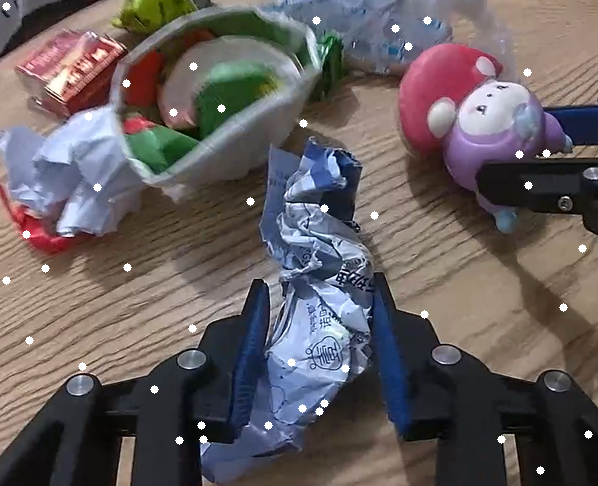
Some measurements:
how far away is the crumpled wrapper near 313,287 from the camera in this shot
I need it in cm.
10.5

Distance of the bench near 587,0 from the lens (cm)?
24.4

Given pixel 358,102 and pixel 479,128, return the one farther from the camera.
pixel 358,102

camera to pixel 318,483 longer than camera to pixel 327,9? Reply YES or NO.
NO.

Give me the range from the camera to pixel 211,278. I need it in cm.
15.1

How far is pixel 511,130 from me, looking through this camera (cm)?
11.5

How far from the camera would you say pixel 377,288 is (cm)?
10.7

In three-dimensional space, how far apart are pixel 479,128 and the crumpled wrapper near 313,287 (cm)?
8.1

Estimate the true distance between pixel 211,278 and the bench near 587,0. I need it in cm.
44.2

